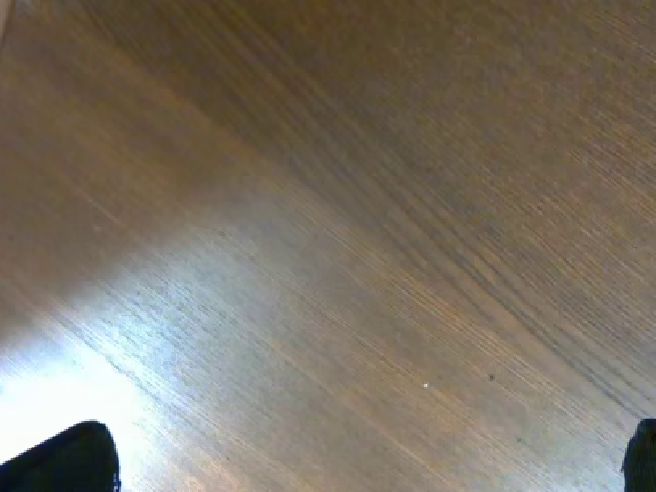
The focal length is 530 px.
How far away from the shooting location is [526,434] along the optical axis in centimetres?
28.4

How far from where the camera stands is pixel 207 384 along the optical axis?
1.190 feet

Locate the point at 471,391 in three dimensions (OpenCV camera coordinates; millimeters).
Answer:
(82, 83, 290)

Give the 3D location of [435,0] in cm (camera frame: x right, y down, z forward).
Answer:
(5.2, -11.7, 25.0)

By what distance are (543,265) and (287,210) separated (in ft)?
0.475

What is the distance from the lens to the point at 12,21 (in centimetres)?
35.0

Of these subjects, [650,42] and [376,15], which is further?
[376,15]

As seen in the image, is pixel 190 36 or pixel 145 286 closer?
pixel 190 36

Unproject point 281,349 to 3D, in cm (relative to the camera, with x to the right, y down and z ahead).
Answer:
(-2.9, 6.5, 33.2)

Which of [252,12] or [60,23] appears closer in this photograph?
[252,12]

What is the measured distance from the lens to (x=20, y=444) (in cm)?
46.2

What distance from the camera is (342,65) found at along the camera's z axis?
0.274 m

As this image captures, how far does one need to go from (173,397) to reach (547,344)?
257 millimetres

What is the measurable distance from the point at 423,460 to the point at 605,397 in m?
0.114

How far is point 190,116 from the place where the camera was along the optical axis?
0.316m

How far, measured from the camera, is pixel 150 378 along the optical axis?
38.2cm

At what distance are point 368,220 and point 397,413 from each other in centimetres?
12.0

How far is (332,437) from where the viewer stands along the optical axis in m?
0.334

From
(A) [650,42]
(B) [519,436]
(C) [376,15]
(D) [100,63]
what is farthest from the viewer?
(D) [100,63]

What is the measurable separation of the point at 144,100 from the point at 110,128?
32 mm

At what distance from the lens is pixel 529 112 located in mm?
245

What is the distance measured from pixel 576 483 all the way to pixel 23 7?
436mm

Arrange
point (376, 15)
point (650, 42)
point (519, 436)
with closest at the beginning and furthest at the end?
point (650, 42)
point (376, 15)
point (519, 436)
